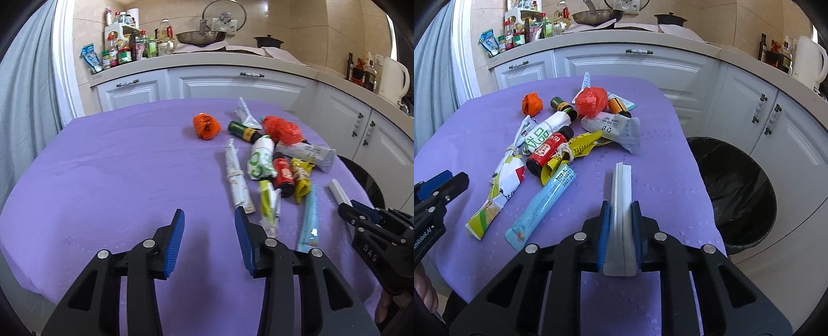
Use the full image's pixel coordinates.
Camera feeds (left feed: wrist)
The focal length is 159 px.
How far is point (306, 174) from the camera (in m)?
0.17
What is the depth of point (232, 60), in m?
0.56
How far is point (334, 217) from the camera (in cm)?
14.3
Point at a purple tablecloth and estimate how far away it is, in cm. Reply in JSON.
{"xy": [103, 168], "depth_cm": 21.3}
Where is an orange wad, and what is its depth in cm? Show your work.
Position in the image: (206, 126)
Endpoints: (195, 131), (217, 120)
Size in the image = sqrt((217 - 195)**2 + (131 - 120)**2) = 25 px
Physical size ~ 4.2 cm
Depth = focal length * physical size / size in the image = 159 * 4.2 / 25 = 26.7 cm
